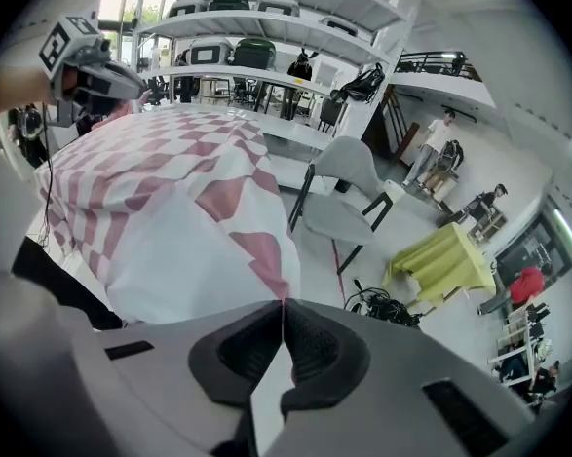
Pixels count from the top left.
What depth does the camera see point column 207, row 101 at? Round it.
171 centimetres
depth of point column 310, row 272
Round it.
105 centimetres
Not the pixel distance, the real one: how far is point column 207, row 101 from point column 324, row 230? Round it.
266 centimetres
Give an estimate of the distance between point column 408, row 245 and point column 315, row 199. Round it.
176 centimetres
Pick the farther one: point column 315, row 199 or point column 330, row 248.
point column 330, row 248
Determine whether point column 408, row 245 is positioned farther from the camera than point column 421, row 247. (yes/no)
yes
